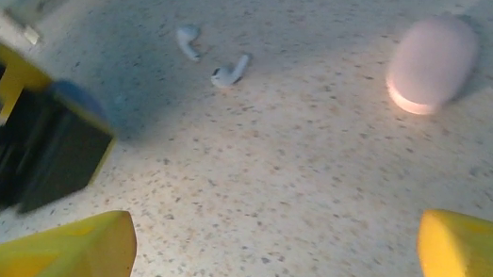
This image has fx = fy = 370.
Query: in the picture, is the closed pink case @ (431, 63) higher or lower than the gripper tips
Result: In the picture, the closed pink case @ (431, 63) appears higher than the gripper tips.
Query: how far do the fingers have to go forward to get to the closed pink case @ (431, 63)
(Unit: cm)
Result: Roughly 12.7 cm.
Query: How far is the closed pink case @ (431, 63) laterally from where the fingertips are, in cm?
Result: 8.9 cm to the right, more or less.
